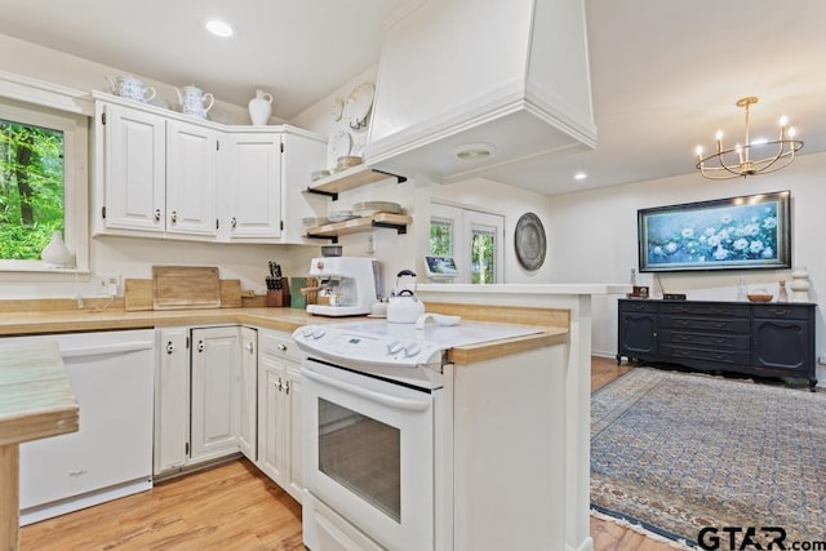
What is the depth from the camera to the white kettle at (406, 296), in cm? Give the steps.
Edge pixels: (405, 269), (405, 323)
Real span across the line of sight ≈ 24.6 cm
Span in the image = 323 - 269 = 54 px
Focal length ≈ 390 px
Distance = focal length × real span / span in the image = 390 × 24.6 / 54 = 177.7 cm
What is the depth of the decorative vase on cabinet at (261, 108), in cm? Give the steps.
Edge pixels: (260, 89), (260, 126)
Real span across the line of sight ≈ 26.8 cm
Span in the image = 126 - 89 = 37 px
Distance = focal length × real span / span in the image = 390 × 26.8 / 37 = 282.5 cm
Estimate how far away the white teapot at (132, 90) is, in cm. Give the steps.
Edge pixels: (107, 81), (156, 94)
Real span across the line of sight ≈ 31.1 cm
Span in the image = √((156 - 107)² + (94 - 81)²) = 51 px
Distance = focal length × real span / span in the image = 390 × 31.1 / 51 = 237.8 cm
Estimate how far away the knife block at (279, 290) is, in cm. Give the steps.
Edge pixels: (278, 278), (278, 307)
Real span across the line of sight ≈ 22.8 cm
Span in the image = 307 - 278 = 29 px
Distance = focal length × real span / span in the image = 390 × 22.8 / 29 = 306.6 cm
